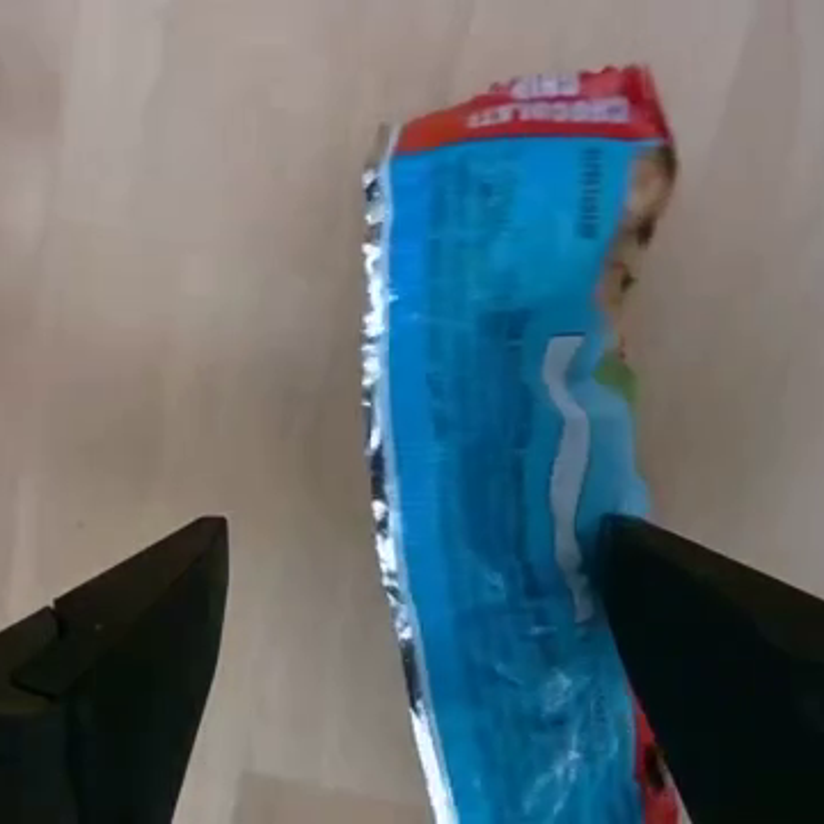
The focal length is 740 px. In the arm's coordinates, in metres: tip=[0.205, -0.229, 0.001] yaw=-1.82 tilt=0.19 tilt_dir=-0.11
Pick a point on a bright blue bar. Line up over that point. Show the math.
Bright blue bar: pixel (513, 436)
Spot straight below the gripper: (391, 548)
Offset right in the image ≈ 0.014 m
Offset up in the image ≈ 0.020 m
Image right, in the arm's axes = (cos(yaw), sin(yaw)) = (cos(-1.82), sin(-1.82)) = (-0.247, -0.969)
Image up, in the arm's axes = (-sin(yaw), cos(yaw)) = (0.969, -0.247)
Move = offset right × image right + offset up × image up = 0.014 × (-0.247, -0.969) + 0.020 × (0.969, -0.247) = (0.016, -0.019) m
New position = tip + move = (0.205, -0.229) + (0.016, -0.019) = (0.221, -0.248) m
Distance to move = √(0.016² + (-0.019)²) = 0.025 m
Lined up already (within 0.02 m)? 0.025 ≥ 0.02, so no
